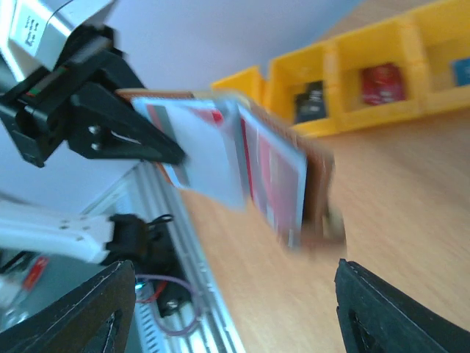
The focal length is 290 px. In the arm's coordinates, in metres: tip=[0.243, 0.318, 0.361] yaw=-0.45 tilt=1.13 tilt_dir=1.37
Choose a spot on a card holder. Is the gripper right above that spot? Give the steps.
Card holder: pixel (322, 220)
Where the gripper would land: (370, 351)
Gap right in the picture ≈ 0.019 m, after correcting for the viewing angle (in raw pixels, the point is left of the landing spot)
Gap up in the picture ≈ 0.046 m
Picture right, in the arm's axes = (cos(yaw), sin(yaw)) = (cos(-0.45), sin(-0.45)) = (0.900, -0.435)
Picture up, in the arm's axes = (-sin(yaw), cos(yaw)) = (0.435, 0.900)
Move = gap right × picture right + gap up × picture up = 0.019 × (0.900, -0.435) + 0.046 × (0.435, 0.900) = (0.037, 0.033) m
Goal = tip + move = (0.243, 0.318) + (0.037, 0.033) = (0.280, 0.351) m
Distance to move = √(0.037² + 0.033²) = 0.050 m
Lined up (within 0.02 m)? 0.050 ≥ 0.02, so no
